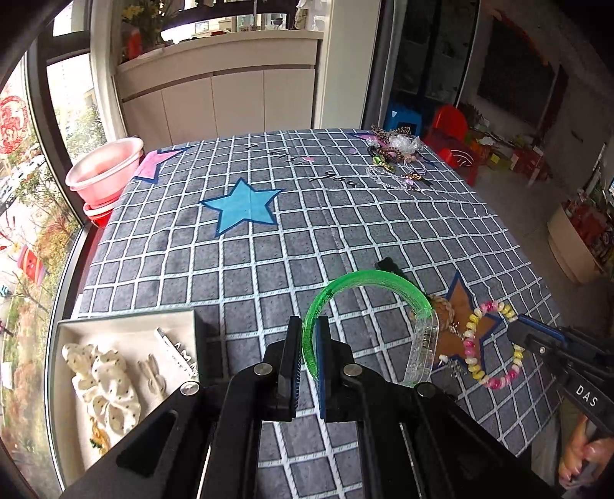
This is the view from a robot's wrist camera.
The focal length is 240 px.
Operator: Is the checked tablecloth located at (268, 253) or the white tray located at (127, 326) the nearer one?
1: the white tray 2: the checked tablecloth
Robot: 1
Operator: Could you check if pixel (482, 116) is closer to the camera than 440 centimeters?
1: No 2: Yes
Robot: 2
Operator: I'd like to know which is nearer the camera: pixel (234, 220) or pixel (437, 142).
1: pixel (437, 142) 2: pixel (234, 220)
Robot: 2
